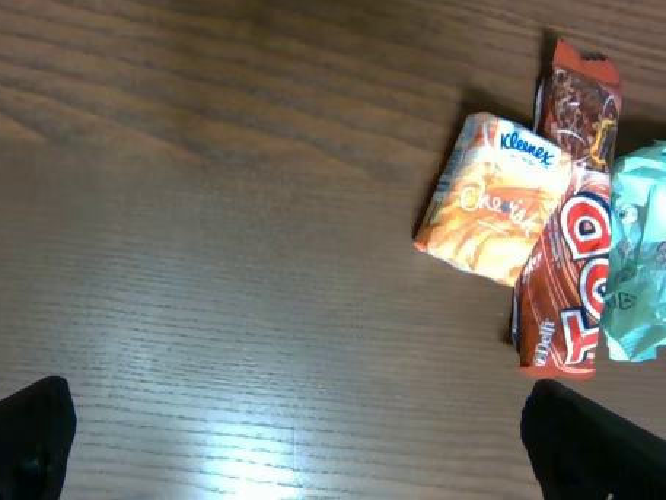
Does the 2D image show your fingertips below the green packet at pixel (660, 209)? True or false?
true
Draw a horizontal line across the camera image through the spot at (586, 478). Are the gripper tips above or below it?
above
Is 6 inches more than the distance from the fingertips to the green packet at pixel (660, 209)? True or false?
false
